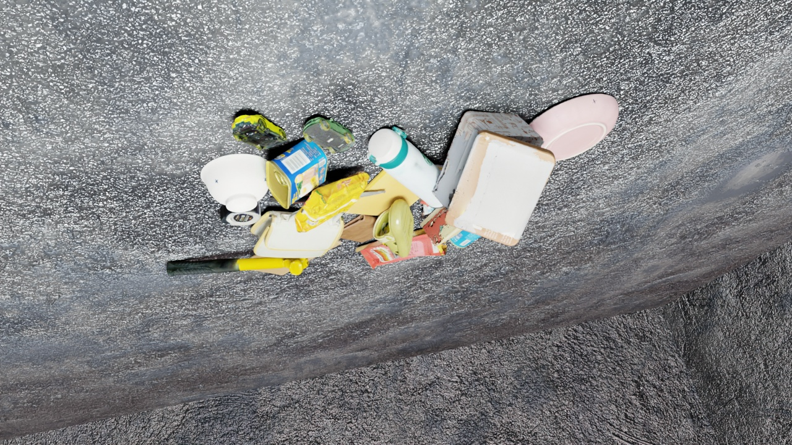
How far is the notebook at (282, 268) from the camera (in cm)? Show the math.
Opposite edges: (252, 256), (341, 243)
Physical size ≈ 21.2 cm
Size in pixels = √((341 − 252)² + (256 − 243)²) = 90 px
Focal length ≈ 570 px
Distance = focal length × physical size ÷ size in pixels = 570 × 21.2 ÷ 90 = 134.3 cm
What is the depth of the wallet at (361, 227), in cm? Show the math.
Opposite edges: (343, 230), (373, 236)
Physical size ≈ 6.9 cm
Size in pixels = √((373 − 343)² + (236 − 230)²) = 31 px
Distance = focal length × physical size ÷ size in pixels = 570 × 6.9 ÷ 31 = 126.9 cm
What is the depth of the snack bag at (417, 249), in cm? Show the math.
Opposite edges: (365, 260), (446, 245)
Physical size ≈ 20.1 cm
Size in pixels = √((446 − 365)² + (260 − 245)²) = 82 px
Distance = focal length × physical size ÷ size in pixels = 570 × 20.1 ÷ 82 = 139.7 cm
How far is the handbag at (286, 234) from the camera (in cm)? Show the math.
Opposite edges: (251, 231), (341, 235)
Physical size ≈ 17.8 cm
Size in pixels = √((341 − 251)² + (235 − 231)²) = 90 px
Distance = focal length × physical size ÷ size in pixels = 570 × 17.8 ÷ 90 = 112.7 cm
